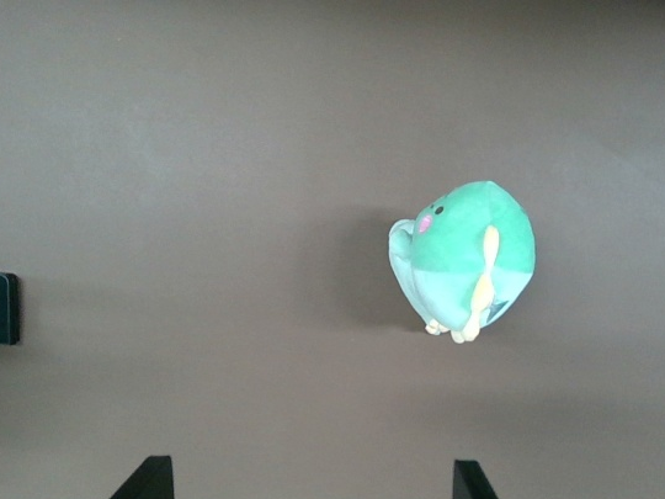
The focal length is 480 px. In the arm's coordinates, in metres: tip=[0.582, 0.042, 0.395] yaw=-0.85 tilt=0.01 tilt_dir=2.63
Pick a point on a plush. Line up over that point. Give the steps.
Plush: at (462, 259)
Where the gripper would land: (340, 308)
Error right in the picture ≈ 0.101 m
Error up in the picture ≈ 0.063 m
Picture right, in the arm's axes = (cos(yaw), sin(yaw)) = (cos(-0.85), sin(-0.85)) = (0.660, -0.751)
Picture up, in the arm's axes = (-sin(yaw), cos(yaw)) = (0.751, 0.660)
Move = error right × picture right + error up × picture up = 0.101 × (0.660, -0.751) + 0.063 × (0.751, 0.660) = (0.114, -0.034) m
New position = tip + move = (0.582, 0.042) + (0.114, -0.034) = (0.696, 0.008) m
Length of the move = √(0.114² + (-0.034)²) = 0.119 m
Already lined up (within 0.02 m)? 0.119 ≥ 0.02, so no
